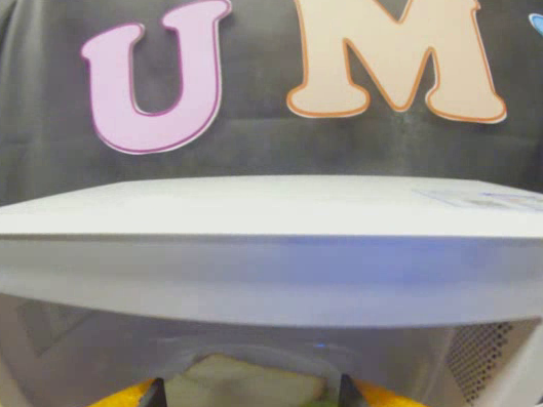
Question: I'm checking: the spot at pixel x=421, y=302 further than 60 mm from the camera? Yes or no?
Answer: yes

Question: Okay, the spot at pixel x=109, y=65 versus the spot at pixel x=145, y=268: which one's closer to the camera?
Answer: spot at pixel x=145, y=268

Question: Is the spot at pixel x=53, y=277 or is the spot at pixel x=112, y=77 the farther one from the camera?
Answer: spot at pixel x=112, y=77

Question: The spot at pixel x=22, y=115 is how far from the camera? Report lengths in mm. Digits only.
Answer: 560

